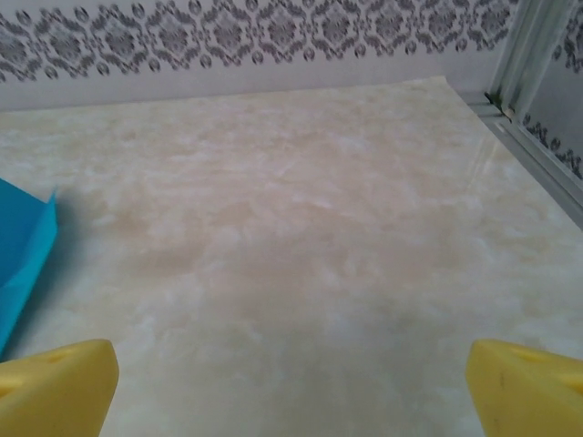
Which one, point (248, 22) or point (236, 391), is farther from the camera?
point (248, 22)

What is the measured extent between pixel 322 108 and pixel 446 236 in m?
0.215

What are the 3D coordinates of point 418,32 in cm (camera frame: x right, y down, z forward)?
(14.5, -21.8, 40.6)

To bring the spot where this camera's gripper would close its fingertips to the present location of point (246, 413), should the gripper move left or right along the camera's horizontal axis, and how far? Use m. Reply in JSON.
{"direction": "left", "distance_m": 0.023}

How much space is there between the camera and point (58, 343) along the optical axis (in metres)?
0.206

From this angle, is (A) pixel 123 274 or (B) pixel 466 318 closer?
(B) pixel 466 318

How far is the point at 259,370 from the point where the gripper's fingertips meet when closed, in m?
0.110

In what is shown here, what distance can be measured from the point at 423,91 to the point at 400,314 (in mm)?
317

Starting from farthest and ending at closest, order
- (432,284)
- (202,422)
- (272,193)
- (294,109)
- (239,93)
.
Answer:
(239,93) > (294,109) > (272,193) > (432,284) > (202,422)

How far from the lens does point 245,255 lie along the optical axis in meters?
0.251

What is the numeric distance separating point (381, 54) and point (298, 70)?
0.326 ft

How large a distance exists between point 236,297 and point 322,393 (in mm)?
78

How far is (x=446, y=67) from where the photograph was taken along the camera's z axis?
1.431ft

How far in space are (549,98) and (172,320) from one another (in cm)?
43.3

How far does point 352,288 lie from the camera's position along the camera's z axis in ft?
0.753

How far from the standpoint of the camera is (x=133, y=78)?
0.420 meters

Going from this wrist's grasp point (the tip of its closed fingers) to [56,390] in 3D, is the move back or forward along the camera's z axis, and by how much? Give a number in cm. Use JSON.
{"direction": "back", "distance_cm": 2.2}

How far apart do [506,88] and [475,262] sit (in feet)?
0.988

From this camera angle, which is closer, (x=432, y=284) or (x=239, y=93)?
(x=432, y=284)

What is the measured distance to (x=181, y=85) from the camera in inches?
16.91

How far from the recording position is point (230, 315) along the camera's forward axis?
0.217 meters

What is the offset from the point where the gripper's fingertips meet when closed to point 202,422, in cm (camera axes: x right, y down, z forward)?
(-4.4, 6.3, 8.1)

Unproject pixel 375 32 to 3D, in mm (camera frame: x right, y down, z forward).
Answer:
(95, -216, 403)

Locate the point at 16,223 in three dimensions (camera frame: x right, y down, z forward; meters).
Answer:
(-0.203, 0.001, 0.262)

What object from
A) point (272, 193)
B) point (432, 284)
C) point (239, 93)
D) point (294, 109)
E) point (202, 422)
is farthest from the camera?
point (239, 93)

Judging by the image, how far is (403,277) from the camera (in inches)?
9.23

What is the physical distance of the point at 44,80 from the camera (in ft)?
1.355
